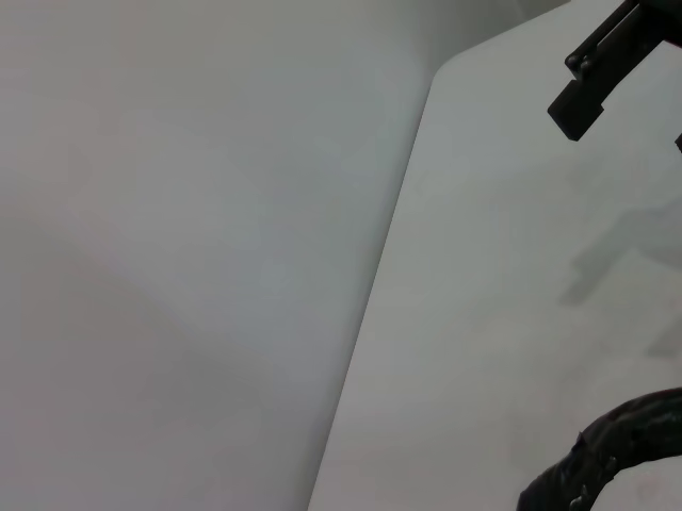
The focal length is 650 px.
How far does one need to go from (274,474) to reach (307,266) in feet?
0.480

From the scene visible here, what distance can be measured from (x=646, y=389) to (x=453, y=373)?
0.126 metres

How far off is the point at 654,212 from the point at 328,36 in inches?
11.30

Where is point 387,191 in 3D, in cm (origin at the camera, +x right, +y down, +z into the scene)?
(4.7, -6.0, 57.3)

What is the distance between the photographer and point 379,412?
0.467 metres

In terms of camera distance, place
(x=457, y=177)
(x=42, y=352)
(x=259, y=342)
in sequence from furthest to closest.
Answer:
(x=457, y=177), (x=259, y=342), (x=42, y=352)

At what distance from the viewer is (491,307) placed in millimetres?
463

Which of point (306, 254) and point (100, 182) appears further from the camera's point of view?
point (306, 254)

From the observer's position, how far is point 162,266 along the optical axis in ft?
1.247

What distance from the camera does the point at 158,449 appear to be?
1.180 ft

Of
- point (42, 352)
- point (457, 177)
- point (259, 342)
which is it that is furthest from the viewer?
point (457, 177)

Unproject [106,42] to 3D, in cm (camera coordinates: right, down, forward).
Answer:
(-13.1, -12.4, 37.6)

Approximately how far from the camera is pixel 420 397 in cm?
45.2

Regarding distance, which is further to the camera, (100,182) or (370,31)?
(370,31)

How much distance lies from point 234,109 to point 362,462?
0.258 m

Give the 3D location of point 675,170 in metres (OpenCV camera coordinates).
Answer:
(0.227, -0.058, 0.437)

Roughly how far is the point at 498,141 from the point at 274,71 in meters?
0.217

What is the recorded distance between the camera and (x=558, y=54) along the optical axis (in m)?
0.606

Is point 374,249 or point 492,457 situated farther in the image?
point 374,249

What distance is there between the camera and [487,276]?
0.486m

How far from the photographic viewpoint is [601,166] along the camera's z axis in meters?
0.484

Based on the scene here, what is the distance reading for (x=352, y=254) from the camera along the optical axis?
0.520m

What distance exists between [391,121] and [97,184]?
0.312m
